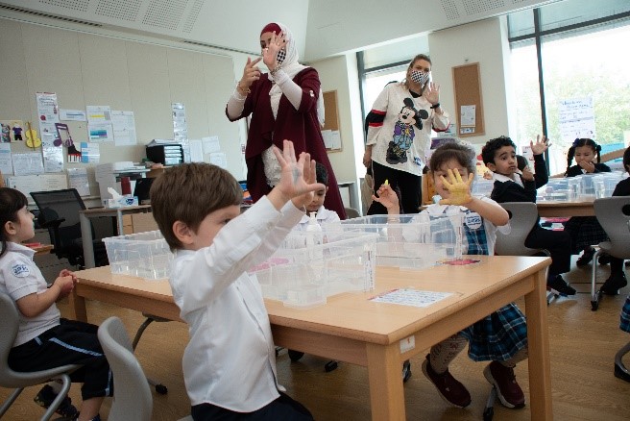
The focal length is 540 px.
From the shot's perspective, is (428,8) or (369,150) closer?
(369,150)

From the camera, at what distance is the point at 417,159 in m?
3.48

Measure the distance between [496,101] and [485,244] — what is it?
545 cm

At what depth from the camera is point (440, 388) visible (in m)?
2.07

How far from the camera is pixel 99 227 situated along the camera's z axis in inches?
219

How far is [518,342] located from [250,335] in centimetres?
105

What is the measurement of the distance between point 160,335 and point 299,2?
5866mm

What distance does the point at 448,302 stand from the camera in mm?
1211

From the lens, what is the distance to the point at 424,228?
1.66 metres

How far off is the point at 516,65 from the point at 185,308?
7.06 m

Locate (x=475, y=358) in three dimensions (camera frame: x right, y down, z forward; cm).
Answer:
(58, 54, 195)

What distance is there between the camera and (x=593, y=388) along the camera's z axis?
2.13m

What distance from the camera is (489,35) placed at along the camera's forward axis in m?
6.96

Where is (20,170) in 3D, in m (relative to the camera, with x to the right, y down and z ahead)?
(-2.97, -0.40, 5.41)

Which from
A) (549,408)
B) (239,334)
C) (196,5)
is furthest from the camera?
(196,5)

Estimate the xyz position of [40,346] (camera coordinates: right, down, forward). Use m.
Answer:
(-0.95, 0.47, 1.85)

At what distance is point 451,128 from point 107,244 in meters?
6.01

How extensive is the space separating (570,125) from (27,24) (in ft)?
21.3

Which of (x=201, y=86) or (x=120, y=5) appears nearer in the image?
(x=120, y=5)

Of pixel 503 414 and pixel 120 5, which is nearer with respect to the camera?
pixel 503 414

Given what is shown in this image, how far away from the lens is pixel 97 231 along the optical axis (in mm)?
5523

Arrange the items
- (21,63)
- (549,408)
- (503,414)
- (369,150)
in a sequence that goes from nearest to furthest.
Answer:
(549,408) < (503,414) < (369,150) < (21,63)

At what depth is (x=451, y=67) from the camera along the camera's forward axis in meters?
7.25
